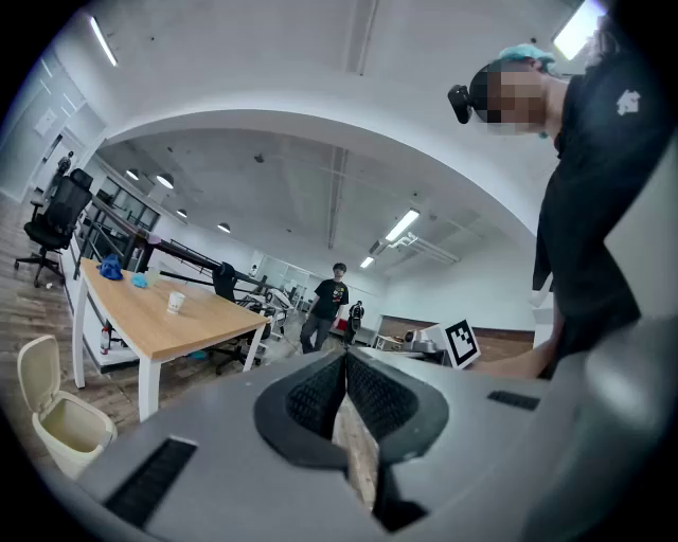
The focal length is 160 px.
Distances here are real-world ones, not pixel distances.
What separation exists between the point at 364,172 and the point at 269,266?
4904 mm

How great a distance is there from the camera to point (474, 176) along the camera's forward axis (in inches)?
34.94

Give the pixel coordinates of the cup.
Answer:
(177, 301)

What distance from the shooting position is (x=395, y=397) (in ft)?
0.203

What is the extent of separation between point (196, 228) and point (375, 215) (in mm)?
7304

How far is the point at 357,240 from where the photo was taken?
5.179 m

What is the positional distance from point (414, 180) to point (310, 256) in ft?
14.977

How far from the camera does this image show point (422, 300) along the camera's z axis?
3933 mm

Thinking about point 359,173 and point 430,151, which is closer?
point 430,151

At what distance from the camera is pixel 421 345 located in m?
0.203

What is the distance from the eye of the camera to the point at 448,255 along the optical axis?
3014 mm

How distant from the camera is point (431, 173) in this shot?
3.242ft

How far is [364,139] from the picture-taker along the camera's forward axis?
3.031 ft

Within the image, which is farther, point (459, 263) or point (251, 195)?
point (251, 195)

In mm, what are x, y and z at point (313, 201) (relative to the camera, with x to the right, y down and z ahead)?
(-745, -1713, 3958)

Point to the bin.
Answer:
[59,423]

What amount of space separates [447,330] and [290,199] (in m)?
4.648

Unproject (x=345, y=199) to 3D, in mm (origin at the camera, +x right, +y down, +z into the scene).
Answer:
(100, -1560, 3509)

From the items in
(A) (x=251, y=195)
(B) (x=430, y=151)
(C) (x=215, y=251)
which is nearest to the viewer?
(B) (x=430, y=151)
